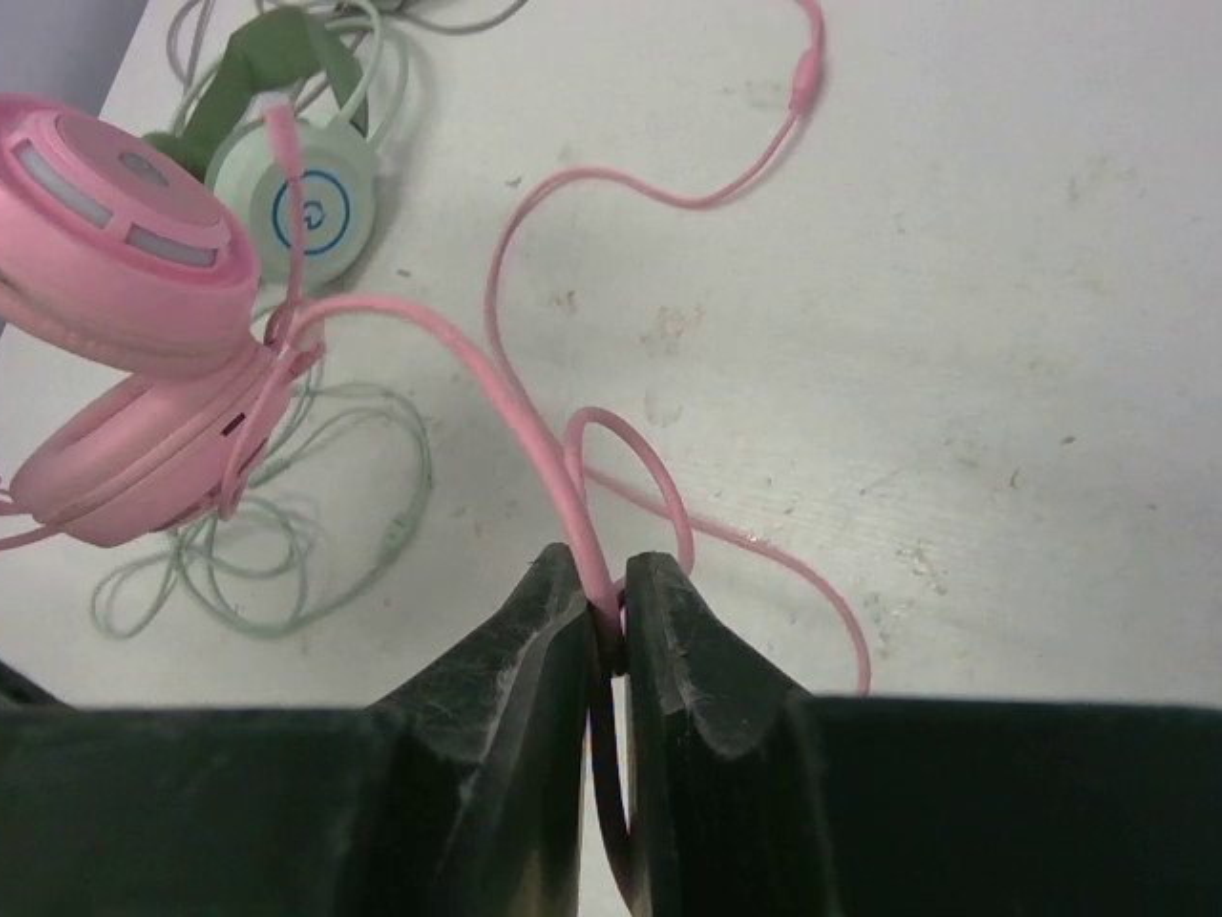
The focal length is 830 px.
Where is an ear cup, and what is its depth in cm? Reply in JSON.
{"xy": [121, 476], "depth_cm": 30.2}
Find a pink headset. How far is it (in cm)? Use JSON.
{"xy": [60, 218], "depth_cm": 24.5}
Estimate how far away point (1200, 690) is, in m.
0.326
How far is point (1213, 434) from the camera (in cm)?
34.5
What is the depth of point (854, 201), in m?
0.431
